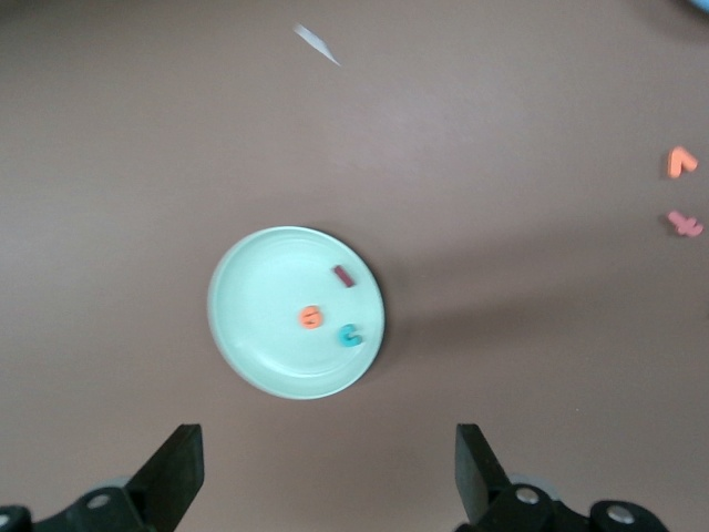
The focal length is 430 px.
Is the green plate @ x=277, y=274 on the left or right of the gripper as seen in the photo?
The answer is left.
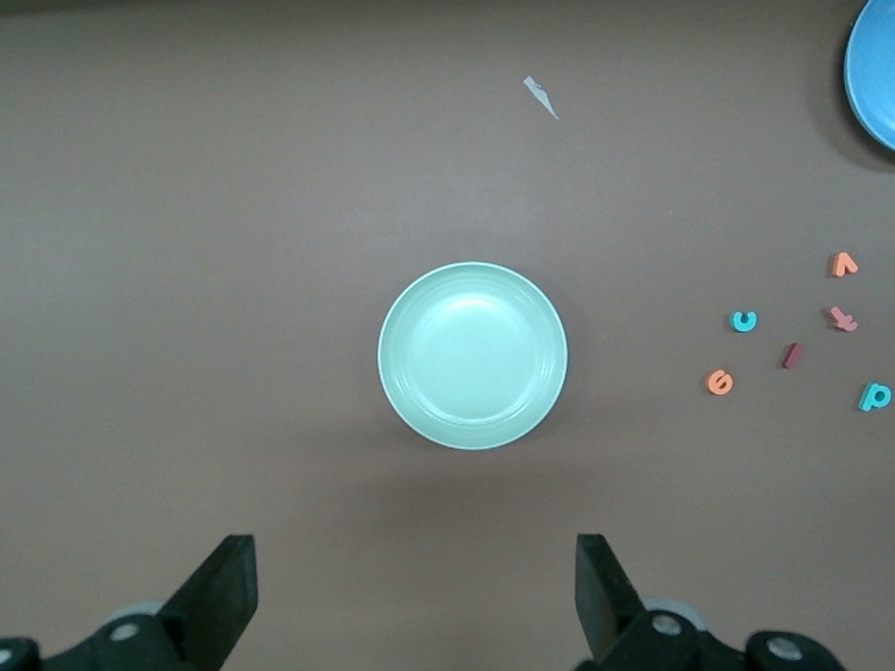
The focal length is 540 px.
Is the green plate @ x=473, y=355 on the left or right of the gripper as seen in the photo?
The answer is right.
